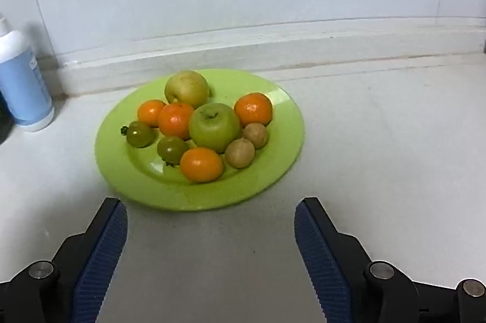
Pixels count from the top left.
If a card slides sideways across the lens and the green apple near 214,127 is still visible after the white pump bottle near 16,75 is hidden, which side did the card come from, left or right?
left
In a y-up frame laid over the photo, is the y component of the offset vector from the green apple near 214,127 toward the white pump bottle near 16,75 positive or negative?
positive
As the camera sees it, on which side, left or right, is the green apple near 214,127 free to be touched without a sideways swipe also catching the white pump bottle near 16,75?
right
